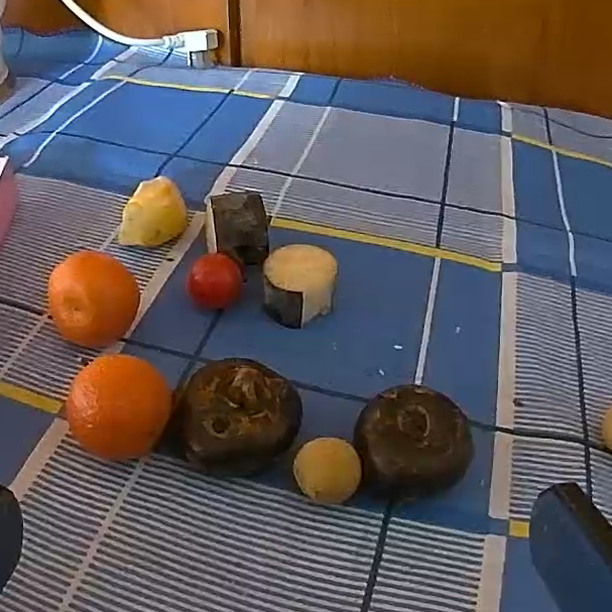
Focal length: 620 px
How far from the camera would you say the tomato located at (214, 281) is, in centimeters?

28.4 centimeters

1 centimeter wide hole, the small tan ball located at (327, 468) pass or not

nope

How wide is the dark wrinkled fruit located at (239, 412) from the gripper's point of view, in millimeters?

48 millimeters

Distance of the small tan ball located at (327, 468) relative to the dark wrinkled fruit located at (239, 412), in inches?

1.5 inches

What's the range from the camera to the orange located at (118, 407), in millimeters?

211 millimeters

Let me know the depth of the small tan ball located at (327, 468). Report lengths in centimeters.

20.8 centimeters

